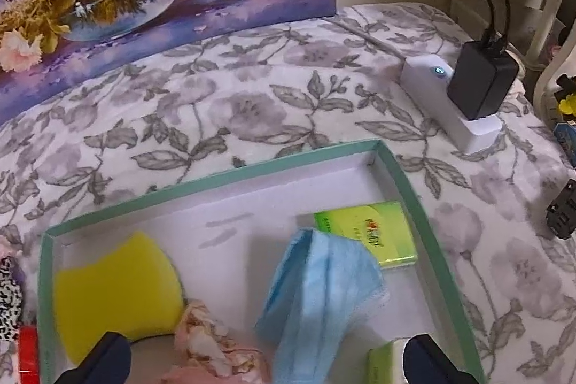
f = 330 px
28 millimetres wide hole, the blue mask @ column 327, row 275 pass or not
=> No.
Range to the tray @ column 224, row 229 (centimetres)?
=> 24.8
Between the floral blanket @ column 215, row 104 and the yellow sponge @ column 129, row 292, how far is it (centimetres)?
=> 20.6
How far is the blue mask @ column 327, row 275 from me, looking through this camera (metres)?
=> 0.180
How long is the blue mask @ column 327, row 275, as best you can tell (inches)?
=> 3.2
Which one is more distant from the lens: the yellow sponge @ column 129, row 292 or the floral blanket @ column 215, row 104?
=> floral blanket
